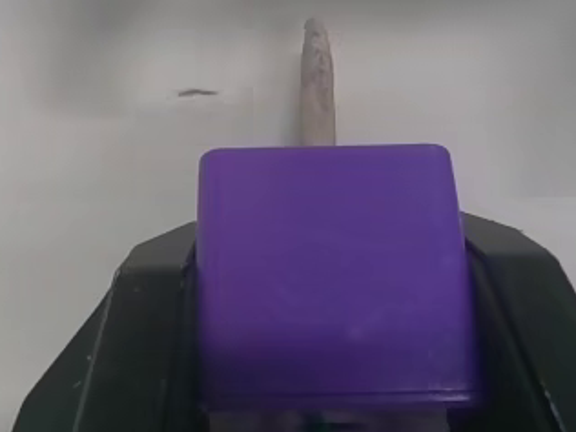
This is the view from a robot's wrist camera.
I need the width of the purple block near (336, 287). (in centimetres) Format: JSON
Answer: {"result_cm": 2.8}
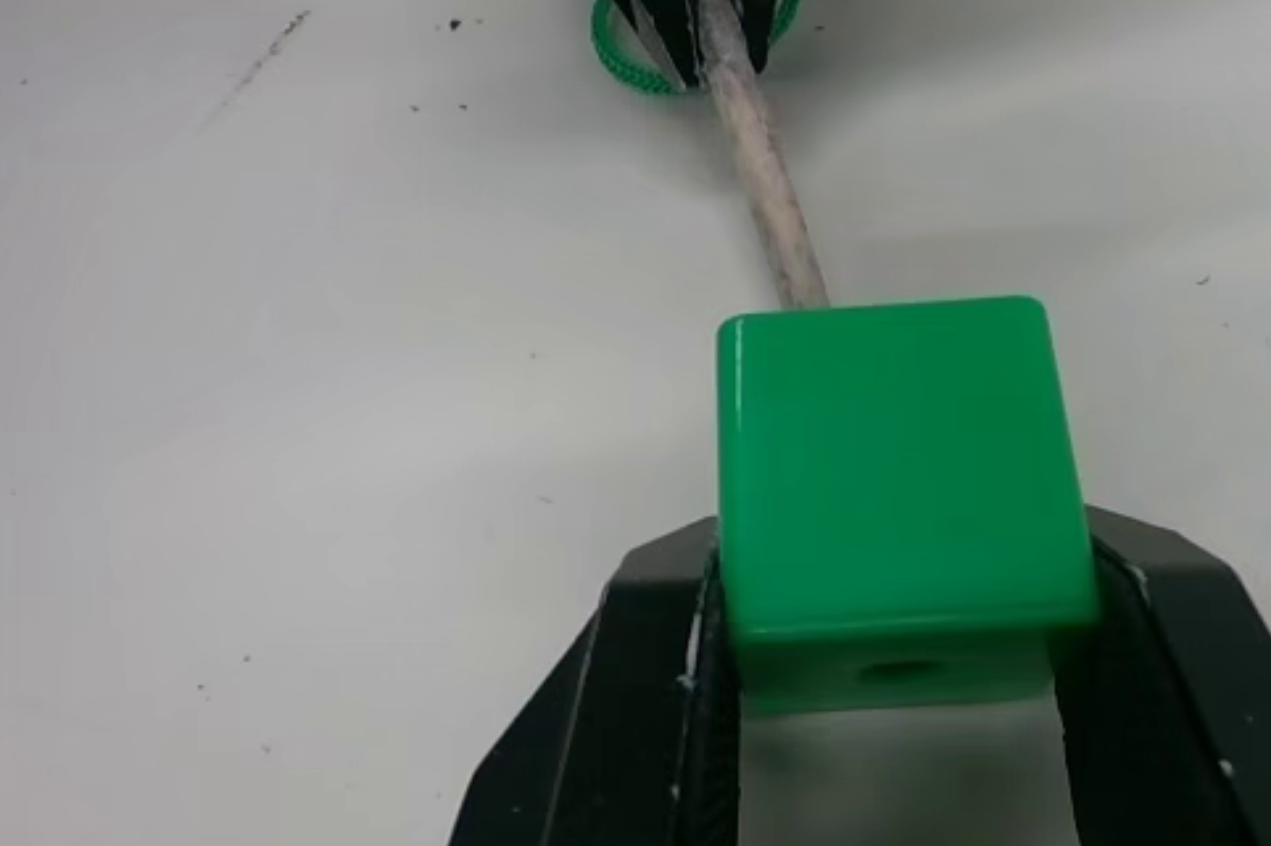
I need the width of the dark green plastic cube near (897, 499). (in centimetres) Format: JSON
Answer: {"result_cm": 2.8}
